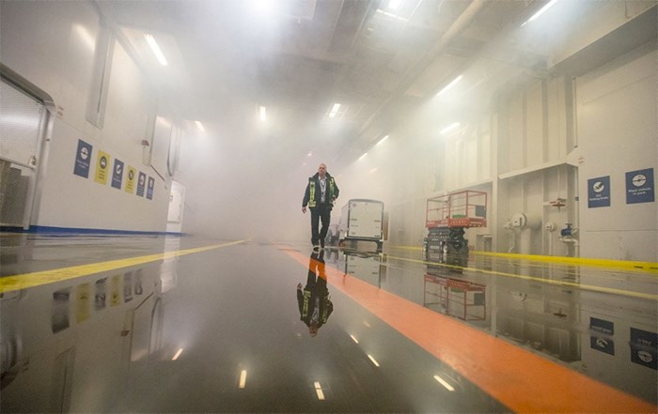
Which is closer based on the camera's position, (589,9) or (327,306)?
(327,306)

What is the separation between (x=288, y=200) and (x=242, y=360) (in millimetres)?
21537

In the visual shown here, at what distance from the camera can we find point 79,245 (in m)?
3.64

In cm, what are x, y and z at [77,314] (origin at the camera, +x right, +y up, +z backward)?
(-70, -30, -84)

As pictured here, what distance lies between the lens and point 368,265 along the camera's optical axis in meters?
3.32

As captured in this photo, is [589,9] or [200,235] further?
[200,235]

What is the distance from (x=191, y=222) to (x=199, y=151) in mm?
4291

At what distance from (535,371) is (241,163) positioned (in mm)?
20017

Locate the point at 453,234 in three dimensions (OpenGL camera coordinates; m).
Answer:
(3.44, -0.75, -8.34)

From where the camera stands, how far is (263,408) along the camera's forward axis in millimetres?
431

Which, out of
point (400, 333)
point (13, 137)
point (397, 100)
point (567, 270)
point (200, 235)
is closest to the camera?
point (400, 333)

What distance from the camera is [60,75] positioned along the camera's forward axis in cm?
634

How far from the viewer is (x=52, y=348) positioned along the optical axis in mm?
596

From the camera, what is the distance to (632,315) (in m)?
1.34

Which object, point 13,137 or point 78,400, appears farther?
point 13,137

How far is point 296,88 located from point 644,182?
963 centimetres

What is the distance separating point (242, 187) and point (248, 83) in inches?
419

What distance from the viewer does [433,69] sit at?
9.70 meters

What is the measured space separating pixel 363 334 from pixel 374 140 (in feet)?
50.0

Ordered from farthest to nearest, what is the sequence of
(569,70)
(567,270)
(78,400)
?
(569,70) → (567,270) → (78,400)

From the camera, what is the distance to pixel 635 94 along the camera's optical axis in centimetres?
623

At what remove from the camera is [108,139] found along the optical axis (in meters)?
8.34

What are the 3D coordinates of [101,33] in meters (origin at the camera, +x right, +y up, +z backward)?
(-5.82, 4.44, -7.71)
